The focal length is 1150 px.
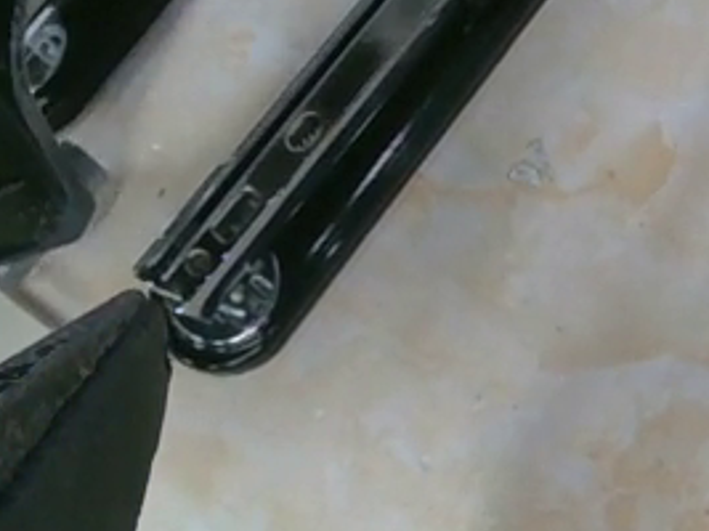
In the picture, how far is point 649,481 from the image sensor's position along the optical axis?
25.1 centimetres

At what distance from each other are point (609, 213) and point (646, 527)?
0.070m

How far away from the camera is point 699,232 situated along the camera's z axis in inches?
10.08

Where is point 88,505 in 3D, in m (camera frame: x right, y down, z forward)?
(-0.027, 0.024, 0.125)

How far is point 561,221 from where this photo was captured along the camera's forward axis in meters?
0.266

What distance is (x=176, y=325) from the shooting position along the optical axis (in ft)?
0.913

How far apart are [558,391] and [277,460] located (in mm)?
68

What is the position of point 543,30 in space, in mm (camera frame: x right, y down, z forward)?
(46, -58, 274)

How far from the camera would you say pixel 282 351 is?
0.281 m

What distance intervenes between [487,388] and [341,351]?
1.42 inches

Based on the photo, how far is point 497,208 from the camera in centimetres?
27.1

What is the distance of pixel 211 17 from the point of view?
30.2cm

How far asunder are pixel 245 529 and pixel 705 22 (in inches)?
6.32

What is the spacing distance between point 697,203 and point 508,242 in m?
0.045

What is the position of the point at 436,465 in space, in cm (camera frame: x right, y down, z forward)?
(2.0, 4.5, 26.6)

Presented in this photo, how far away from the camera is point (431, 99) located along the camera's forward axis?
0.269 m

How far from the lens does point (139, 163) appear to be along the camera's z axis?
0.986ft
